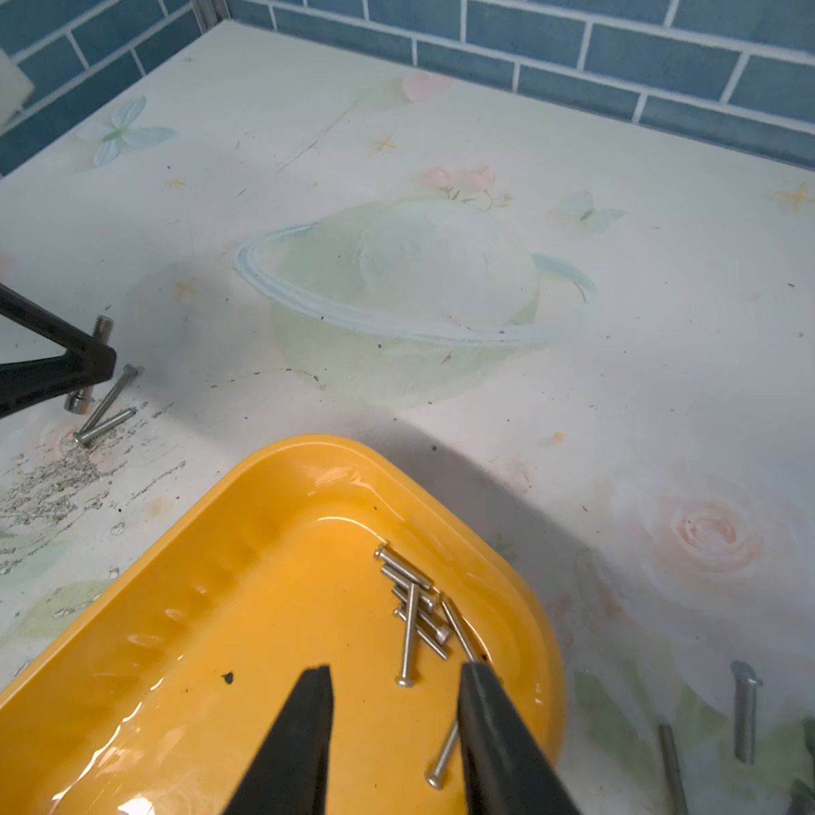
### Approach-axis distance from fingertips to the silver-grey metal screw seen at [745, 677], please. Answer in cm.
Approx. 7.9 centimeters.

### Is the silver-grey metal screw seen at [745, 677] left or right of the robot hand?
Right.

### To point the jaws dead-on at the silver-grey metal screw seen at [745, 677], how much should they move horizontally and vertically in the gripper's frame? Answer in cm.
16.6 centimeters right and 10.4 centimeters down.

